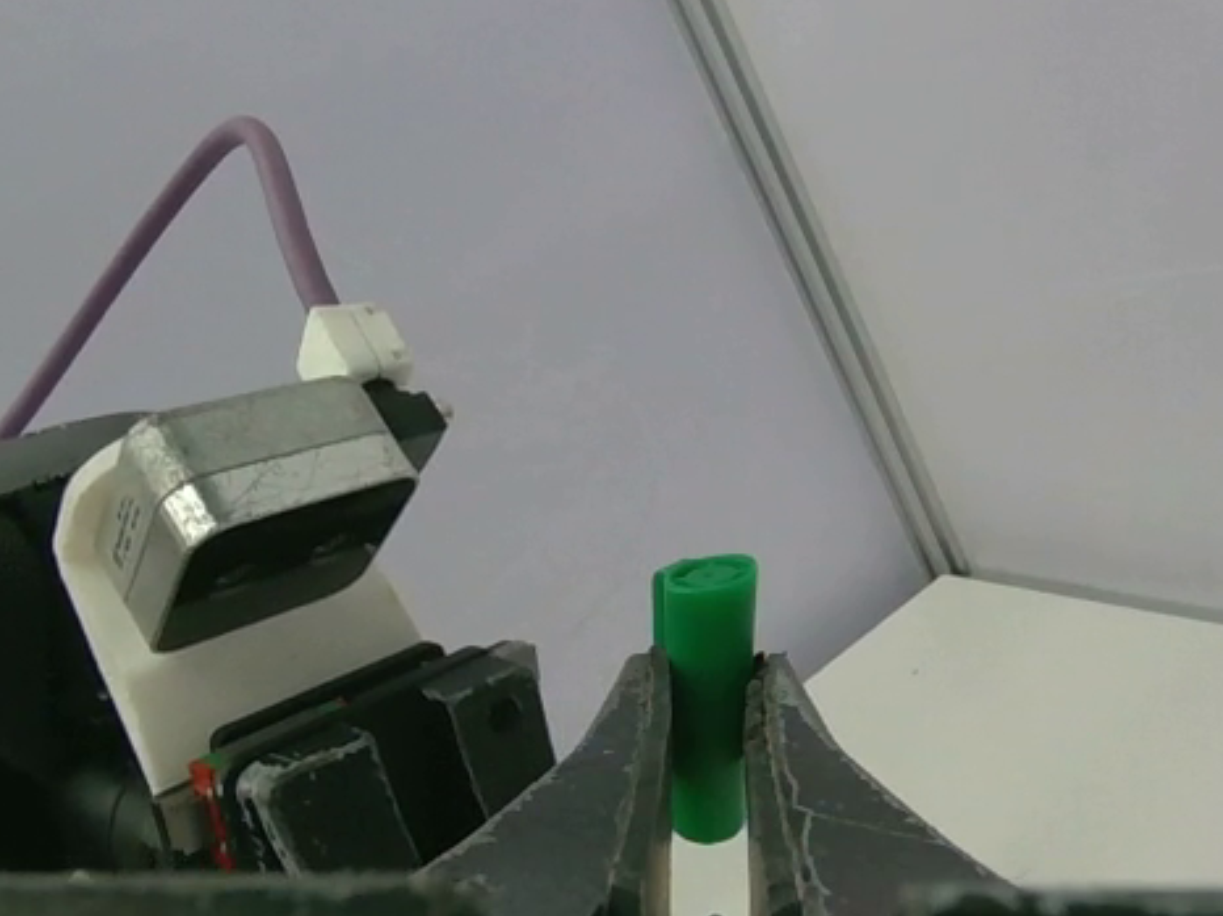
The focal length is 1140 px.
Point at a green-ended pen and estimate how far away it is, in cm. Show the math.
Pixel: (702, 589)
Edge pixels: (705, 560), (705, 841)
Size in pixels = 841 − 560 = 281 px
Real size ≈ 3.6 cm
Distance from the camera = focal length × real size / size in pixels = 1140 × 3.6 / 281 = 14.6 cm
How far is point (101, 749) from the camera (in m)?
0.26
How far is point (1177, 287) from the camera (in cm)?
67.5
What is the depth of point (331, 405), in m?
0.19
